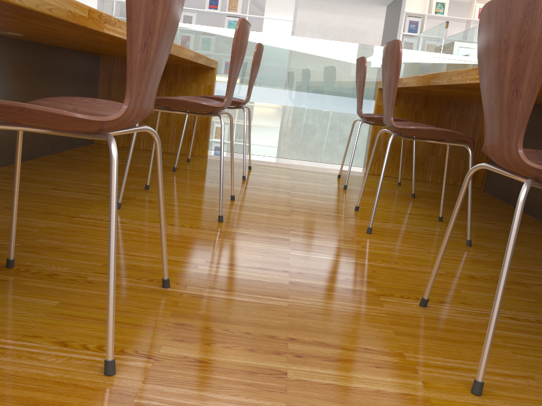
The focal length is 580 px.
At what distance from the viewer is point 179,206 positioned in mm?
2151

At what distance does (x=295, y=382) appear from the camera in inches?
37.6

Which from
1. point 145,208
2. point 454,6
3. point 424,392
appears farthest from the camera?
point 454,6

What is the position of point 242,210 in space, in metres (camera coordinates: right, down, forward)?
(-0.11, 0.03, 2.23)

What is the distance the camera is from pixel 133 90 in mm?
948

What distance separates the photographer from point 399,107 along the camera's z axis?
3715 millimetres

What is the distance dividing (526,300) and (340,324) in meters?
0.62

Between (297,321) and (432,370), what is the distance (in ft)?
0.94

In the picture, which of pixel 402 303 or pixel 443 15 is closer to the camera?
pixel 402 303

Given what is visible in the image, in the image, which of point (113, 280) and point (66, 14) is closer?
point (113, 280)

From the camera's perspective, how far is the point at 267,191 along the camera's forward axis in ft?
8.89

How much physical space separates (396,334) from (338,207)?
1339 millimetres

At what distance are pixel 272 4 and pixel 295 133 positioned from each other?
6.07 metres

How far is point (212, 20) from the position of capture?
37.4 ft

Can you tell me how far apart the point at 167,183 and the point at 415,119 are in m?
1.85

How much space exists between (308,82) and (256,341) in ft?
9.33

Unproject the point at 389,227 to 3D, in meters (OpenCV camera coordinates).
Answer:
(0.46, 0.09, 2.25)

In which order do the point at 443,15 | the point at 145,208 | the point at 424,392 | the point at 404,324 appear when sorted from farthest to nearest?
the point at 443,15 → the point at 145,208 → the point at 404,324 → the point at 424,392

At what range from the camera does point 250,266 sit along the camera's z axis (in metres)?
1.54

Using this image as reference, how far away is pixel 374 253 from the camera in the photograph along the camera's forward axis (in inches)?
71.8

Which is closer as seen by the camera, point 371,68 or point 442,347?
point 442,347

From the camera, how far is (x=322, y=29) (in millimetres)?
13232

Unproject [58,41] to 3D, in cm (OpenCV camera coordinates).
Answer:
(-85, -65, 228)
